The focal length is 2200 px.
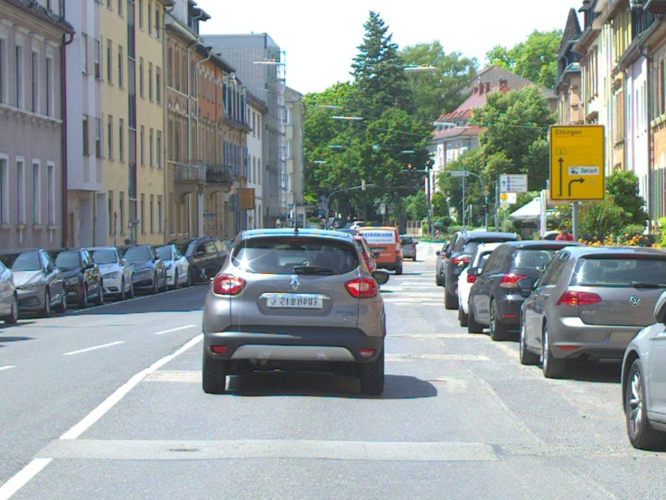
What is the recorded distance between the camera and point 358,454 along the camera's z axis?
1462cm

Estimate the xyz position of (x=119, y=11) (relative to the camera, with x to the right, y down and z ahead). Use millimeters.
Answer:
(-7298, -8066, 75131)

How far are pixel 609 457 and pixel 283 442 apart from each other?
226 centimetres

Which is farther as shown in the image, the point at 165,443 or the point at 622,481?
the point at 165,443

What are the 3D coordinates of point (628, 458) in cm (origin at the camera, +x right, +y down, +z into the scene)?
(198, 139, 1477)

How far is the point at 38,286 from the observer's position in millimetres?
45060

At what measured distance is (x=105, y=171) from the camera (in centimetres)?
7182

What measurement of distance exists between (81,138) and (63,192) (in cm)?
384

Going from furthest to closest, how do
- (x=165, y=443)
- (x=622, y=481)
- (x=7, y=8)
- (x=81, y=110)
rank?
(x=81, y=110) → (x=7, y=8) → (x=165, y=443) → (x=622, y=481)

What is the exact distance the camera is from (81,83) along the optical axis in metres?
70.5

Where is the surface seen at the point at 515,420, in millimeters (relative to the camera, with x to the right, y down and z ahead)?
(1464, 1359, 17636)

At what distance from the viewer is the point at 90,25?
7074 cm

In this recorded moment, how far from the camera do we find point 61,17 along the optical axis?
67.0 metres

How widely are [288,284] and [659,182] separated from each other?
166 ft

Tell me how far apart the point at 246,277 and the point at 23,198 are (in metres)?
42.4

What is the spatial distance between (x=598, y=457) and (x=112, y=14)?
198ft

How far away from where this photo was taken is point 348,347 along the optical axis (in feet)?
65.8

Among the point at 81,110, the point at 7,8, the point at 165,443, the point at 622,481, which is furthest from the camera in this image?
the point at 81,110

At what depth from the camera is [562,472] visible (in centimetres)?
1395

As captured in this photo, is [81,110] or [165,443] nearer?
[165,443]

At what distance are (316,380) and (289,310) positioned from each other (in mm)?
1925

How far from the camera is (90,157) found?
71.1 meters
